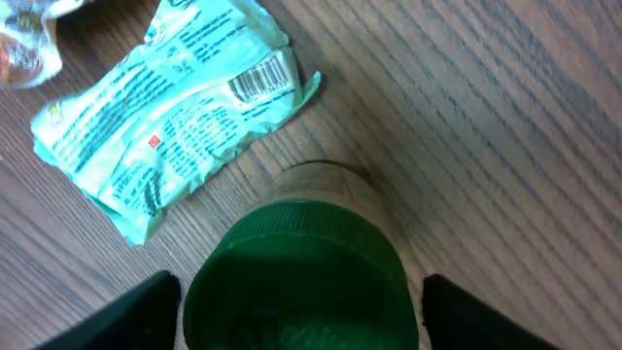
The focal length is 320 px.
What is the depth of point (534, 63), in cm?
13.8
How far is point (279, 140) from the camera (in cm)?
15.9
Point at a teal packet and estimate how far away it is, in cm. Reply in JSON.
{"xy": [201, 91], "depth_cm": 13.3}
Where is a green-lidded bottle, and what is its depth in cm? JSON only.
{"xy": [298, 287], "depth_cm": 8.0}
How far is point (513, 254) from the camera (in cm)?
15.9
